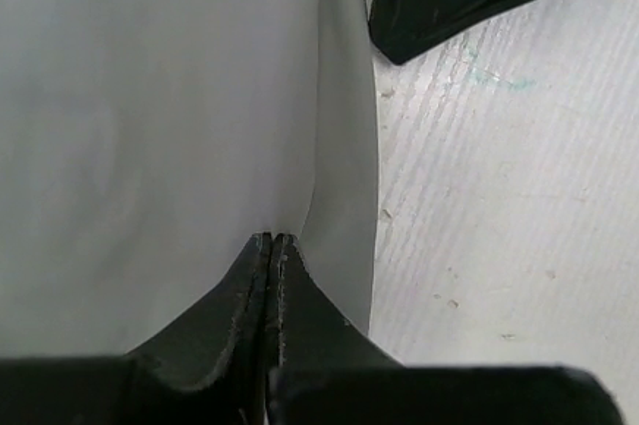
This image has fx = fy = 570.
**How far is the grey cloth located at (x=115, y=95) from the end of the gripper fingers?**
Approximately 63 mm.

